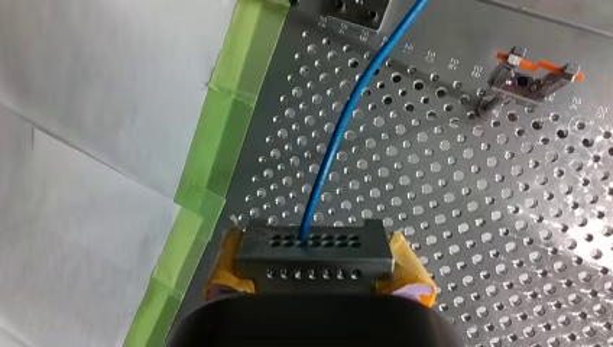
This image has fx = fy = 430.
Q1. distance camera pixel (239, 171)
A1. 0.418 metres.

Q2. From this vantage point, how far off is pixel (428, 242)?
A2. 0.383 metres.

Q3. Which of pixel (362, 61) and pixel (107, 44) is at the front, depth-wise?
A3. Pixel (362, 61).

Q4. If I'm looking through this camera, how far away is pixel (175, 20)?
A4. 0.425 metres.

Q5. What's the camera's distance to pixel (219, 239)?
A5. 0.427 metres.

